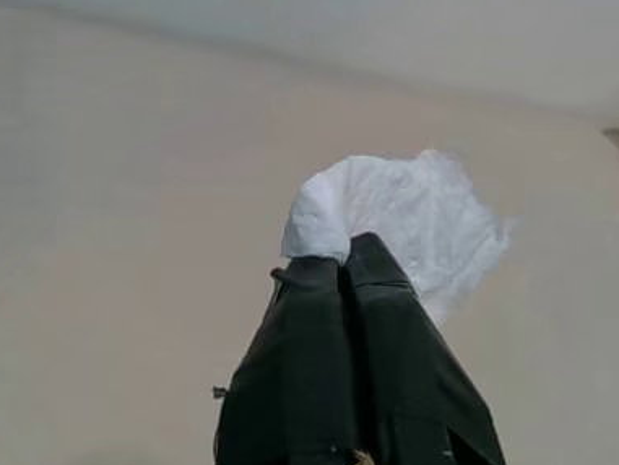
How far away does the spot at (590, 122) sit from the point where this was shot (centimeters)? About 88.0 cm
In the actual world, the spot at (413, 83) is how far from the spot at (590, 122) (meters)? About 0.238 m
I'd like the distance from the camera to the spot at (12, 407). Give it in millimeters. About 441 mm
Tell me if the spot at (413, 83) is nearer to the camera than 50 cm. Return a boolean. False
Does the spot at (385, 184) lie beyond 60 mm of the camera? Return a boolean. True
